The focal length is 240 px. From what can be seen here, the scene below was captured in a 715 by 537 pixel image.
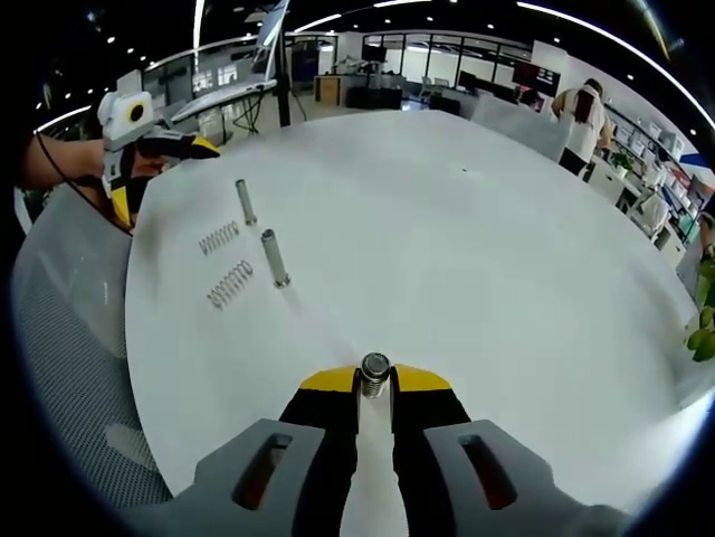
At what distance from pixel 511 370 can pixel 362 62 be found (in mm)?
5543

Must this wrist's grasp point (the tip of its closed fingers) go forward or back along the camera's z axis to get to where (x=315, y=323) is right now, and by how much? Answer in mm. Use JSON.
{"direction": "forward", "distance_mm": 57}

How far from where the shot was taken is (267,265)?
0.221m

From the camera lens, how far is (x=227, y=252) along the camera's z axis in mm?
231

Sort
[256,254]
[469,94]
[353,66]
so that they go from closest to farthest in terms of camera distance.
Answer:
[256,254] → [469,94] → [353,66]

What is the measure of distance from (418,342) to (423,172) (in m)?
0.311

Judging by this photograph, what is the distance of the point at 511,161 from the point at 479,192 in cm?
31.2

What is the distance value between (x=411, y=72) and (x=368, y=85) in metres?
1.240

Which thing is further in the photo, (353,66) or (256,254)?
(353,66)

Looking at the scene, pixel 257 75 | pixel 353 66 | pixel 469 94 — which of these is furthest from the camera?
pixel 353 66

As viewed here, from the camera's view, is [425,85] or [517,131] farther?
[425,85]

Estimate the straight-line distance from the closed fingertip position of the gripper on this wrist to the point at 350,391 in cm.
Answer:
4.6

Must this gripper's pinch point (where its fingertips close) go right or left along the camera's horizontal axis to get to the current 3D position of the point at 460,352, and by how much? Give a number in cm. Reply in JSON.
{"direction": "right", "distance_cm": 7.1}

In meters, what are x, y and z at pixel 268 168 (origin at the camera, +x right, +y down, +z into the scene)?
(-0.179, -0.176, 0.380)

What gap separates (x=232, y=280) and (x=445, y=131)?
72.2 cm

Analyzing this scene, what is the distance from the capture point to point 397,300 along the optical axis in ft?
0.663

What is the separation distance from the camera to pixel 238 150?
1.519 ft

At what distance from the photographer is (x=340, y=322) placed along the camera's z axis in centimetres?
18.4

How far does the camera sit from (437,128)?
2.163 feet

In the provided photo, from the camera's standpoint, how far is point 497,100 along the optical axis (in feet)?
2.445

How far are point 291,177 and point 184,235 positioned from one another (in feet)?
0.625

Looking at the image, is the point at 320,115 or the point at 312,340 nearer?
the point at 312,340

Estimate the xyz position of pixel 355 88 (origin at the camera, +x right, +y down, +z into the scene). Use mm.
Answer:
(-218, -3485, 3743)

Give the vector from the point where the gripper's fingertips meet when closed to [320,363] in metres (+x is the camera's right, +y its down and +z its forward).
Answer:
(-0.038, 0.009, 0.035)

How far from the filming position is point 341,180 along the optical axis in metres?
0.347

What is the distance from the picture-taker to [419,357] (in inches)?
6.56

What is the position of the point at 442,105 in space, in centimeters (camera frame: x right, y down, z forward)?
(142.8, -299.2, 355.0)
